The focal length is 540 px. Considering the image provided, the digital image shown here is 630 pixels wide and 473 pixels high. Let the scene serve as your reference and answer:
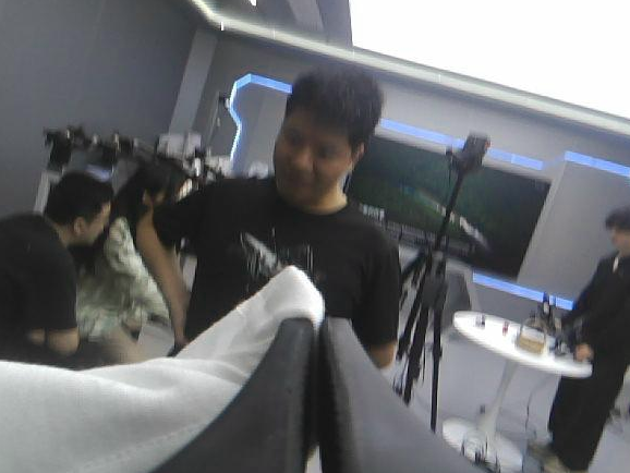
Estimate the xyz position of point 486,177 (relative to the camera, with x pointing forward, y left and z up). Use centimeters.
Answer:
(485.0, -154.2, 53.6)

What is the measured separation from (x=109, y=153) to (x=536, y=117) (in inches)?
140.47

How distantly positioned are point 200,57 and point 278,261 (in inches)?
203.37

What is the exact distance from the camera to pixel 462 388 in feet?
11.675

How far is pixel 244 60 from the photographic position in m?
5.630

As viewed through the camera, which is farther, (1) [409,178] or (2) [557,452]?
(1) [409,178]

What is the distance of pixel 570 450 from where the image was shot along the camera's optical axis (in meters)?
2.870

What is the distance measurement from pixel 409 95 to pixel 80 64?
2.755 m

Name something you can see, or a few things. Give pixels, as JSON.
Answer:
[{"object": "T-shirt", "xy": [126, 414]}]

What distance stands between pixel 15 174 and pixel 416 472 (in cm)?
407.1

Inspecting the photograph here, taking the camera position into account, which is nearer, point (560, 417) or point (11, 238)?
point (11, 238)

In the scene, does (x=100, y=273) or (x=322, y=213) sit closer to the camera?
(x=322, y=213)

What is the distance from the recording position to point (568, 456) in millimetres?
2880

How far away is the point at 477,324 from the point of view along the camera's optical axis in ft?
9.710

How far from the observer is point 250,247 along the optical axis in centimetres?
106.8

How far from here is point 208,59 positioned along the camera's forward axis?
568.4 cm

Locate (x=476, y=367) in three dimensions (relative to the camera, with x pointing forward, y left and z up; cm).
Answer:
(401.2, -118.2, -95.8)

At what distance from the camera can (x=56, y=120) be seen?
3.816 m
